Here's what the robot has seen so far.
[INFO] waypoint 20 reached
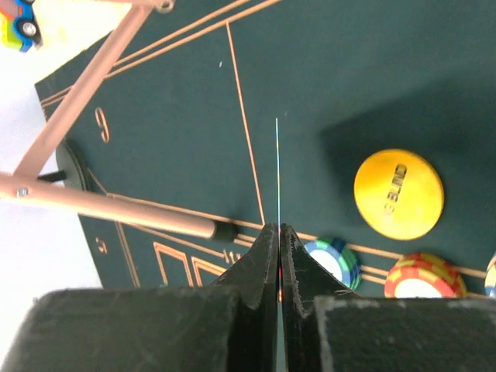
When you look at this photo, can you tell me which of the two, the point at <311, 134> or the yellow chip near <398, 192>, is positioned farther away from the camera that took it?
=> The point at <311, 134>
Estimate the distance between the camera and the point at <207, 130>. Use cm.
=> Approx. 28.5 centimetres
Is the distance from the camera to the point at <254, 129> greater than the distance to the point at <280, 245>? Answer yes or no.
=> Yes
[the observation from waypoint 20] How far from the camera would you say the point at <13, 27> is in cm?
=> Approx. 52.5 centimetres
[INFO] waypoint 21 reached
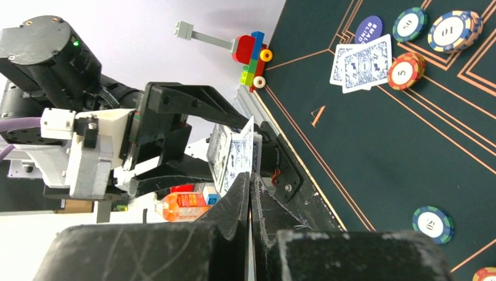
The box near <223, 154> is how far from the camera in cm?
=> Approx. 27.9 centimetres
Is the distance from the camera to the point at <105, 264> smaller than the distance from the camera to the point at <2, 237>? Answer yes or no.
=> Yes
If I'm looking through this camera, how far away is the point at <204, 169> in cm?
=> Approx. 31.7 centimetres
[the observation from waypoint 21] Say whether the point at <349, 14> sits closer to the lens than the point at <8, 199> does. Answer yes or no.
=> Yes
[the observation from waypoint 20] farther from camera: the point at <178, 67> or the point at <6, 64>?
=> The point at <6, 64>
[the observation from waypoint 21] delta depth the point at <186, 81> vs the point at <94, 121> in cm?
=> Approx. 51.3 centimetres
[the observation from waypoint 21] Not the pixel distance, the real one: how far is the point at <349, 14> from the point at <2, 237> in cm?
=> Approx. 242.5 centimetres
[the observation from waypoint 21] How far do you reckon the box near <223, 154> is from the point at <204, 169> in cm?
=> Approx. 5.0 centimetres
